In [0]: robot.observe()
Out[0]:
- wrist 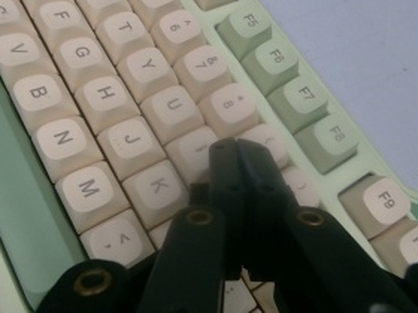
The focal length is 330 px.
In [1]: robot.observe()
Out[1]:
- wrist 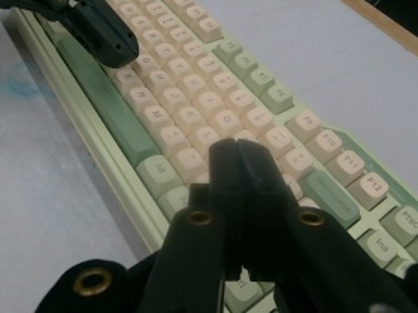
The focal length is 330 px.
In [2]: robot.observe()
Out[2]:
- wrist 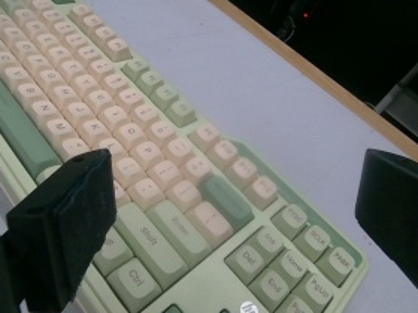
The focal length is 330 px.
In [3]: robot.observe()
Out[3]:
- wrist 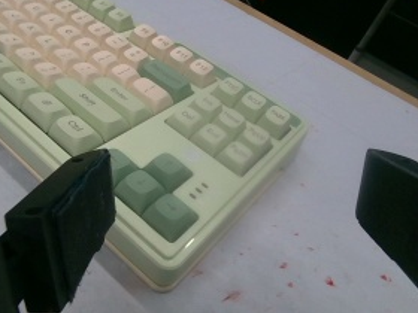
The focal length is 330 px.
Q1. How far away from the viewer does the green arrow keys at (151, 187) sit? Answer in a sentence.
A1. Along the camera's viewing axis, the green arrow keys at (151, 187) are 15.0 centimetres out.

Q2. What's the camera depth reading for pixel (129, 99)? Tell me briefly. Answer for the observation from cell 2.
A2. Pixel (129, 99) has a depth from the camera of 23.5 centimetres.

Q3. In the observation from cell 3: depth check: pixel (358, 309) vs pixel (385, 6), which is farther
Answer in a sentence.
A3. Between pixel (358, 309) and pixel (385, 6), the object deeper in the scene is pixel (385, 6).

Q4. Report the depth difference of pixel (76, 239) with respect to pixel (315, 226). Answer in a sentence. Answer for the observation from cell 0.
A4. Compared with pixel (315, 226), pixel (76, 239) is farther from the lens by 2.6 centimetres.

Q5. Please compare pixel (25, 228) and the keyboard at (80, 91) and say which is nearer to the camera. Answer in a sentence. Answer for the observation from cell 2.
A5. Of the two, pixel (25, 228) and the keyboard at (80, 91), the one nearest the camera is pixel (25, 228).

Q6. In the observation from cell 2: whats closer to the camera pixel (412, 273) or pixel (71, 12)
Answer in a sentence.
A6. When pixel (412, 273) and pixel (71, 12) are compared by distance to the camera, the closer is pixel (412, 273).

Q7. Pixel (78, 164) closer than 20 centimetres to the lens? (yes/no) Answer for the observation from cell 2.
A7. Yes.

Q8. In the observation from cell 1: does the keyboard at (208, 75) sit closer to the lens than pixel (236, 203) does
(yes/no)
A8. No.

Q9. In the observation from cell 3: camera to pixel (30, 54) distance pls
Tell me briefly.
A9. The distance from the camera to pixel (30, 54) is 19.6 centimetres.

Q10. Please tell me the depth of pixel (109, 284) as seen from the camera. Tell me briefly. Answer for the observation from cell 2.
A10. The camera is separated from pixel (109, 284) by 15.9 centimetres.

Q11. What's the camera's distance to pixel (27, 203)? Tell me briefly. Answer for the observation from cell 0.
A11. The camera is separated from pixel (27, 203) by 9.4 centimetres.

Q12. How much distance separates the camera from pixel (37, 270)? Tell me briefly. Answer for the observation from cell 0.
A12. The range from the camera to pixel (37, 270) is 8.7 centimetres.

